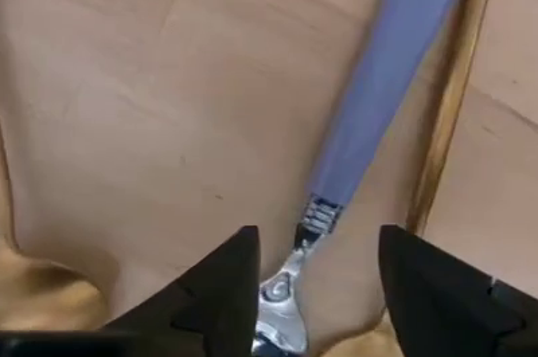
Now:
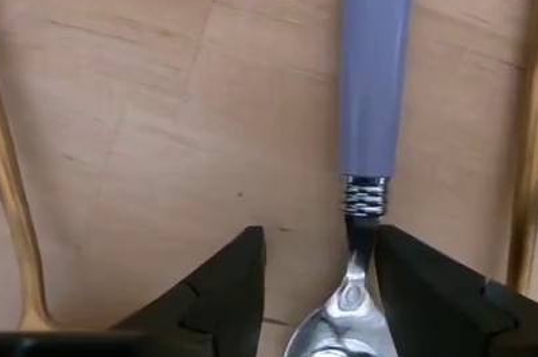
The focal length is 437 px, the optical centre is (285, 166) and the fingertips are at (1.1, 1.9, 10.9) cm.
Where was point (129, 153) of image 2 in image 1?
[90, 111]
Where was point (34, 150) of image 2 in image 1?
[8, 99]
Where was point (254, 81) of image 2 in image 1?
[210, 63]
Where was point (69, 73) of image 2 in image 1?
[42, 30]
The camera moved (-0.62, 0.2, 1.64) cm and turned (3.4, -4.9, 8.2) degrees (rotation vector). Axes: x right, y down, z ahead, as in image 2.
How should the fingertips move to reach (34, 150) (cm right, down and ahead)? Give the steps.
Same point in image 1: (8, 99)
Lens distortion: small, but the parallax is too slight for a reliable depth
Depth ≈ 10.3 cm
Right of the camera = (x - centre x) * depth / focal length = (34 - 285) * 10.3 / 437 = -5.9 cm
Down from the camera = (y - centre y) * depth / focal length = (150 - 166) * 10.3 / 437 = -0.4 cm
Offset = (right, down, depth) - fingertips = (-5.9, -0.4, 10.3) - (1.1, 1.9, 10.9) = (-7.0, -2.3, -0.6) cm
Between the fingers? no
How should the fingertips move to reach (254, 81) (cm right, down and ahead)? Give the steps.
Same point in image 1: (210, 63)
Lens distortion: small
Corrected for the turn = (210, 63) rotated by (-3.4, 4.9, -8.2) degrees = (237, 100)
Parallax in y = 100 - 81 = 19 px
Pixels from centre = 100 - 166 = -66 px
Depth = (focal length * move down - pixels from centre * move ahead) / parallax = (437 * 0.2 - (-66) * 1.64) / 19 = (87.4 - (-108.24)) / 19 = 195.64 / 19 = 10.3 cm
Right of the camera = (x - centre x) * depth / focal length = (254 - 285) * 10.3 / 437 = -0.7 cm
Down from the camera = (y - centre y) * depth / focal length = (81 - 166) * 10.3 / 437 = -2.0 cm
Offset = (right, down, depth) - fingertips = (-0.7, -2.0, 10.3) - (1.1, 1.9, 10.9) = (-1.8, -3.9, -0.6) cm
Between the fingers? no
